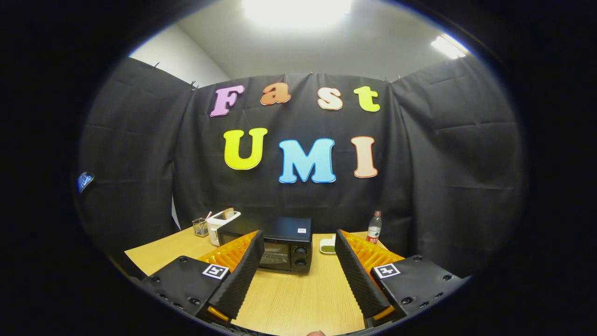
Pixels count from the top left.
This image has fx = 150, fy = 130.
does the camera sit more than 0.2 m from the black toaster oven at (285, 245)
Yes.
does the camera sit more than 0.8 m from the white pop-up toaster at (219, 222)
No.
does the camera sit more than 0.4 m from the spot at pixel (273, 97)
Yes.
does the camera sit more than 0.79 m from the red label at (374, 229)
No.
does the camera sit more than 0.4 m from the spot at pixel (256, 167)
Yes.
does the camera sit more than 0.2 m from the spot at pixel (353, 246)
No.
